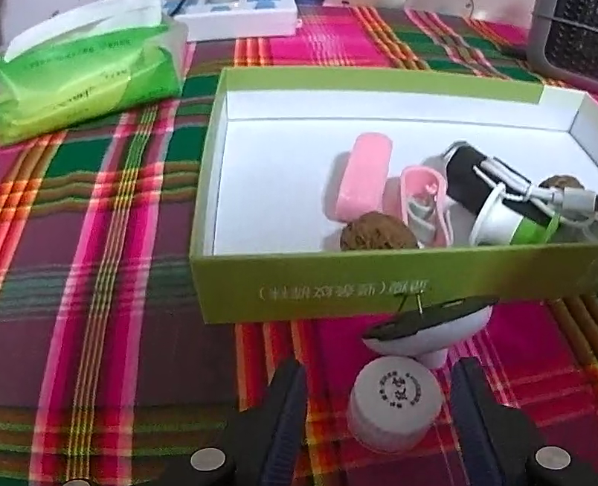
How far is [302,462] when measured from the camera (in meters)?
0.129

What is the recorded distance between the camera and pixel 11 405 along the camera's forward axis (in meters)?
0.137

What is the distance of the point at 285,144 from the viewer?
25.0 centimetres

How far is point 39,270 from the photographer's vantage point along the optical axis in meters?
0.184

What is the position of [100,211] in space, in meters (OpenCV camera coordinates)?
(-0.099, -0.016, 0.212)

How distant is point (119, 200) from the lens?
0.218m

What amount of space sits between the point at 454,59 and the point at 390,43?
6.2cm

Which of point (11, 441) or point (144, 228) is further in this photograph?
point (144, 228)

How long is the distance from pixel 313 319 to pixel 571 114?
0.241 meters

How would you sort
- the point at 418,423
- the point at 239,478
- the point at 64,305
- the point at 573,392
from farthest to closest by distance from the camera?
the point at 64,305, the point at 573,392, the point at 418,423, the point at 239,478

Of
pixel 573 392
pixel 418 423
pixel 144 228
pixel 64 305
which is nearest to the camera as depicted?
pixel 418 423

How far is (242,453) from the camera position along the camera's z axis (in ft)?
0.264

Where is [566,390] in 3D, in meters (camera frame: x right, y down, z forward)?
(0.098, 0.056, 0.143)

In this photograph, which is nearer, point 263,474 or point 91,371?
point 263,474

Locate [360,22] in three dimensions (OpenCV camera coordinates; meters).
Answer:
(0.057, -0.231, 0.437)

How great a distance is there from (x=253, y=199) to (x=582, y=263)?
0.148 meters

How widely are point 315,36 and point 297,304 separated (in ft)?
1.048

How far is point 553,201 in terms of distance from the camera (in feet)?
0.577

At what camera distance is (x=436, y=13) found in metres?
0.490

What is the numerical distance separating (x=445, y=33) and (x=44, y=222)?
1.396 ft

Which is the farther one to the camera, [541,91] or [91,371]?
[541,91]

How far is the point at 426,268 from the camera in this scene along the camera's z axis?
0.151m

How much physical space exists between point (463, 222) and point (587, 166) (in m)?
0.124
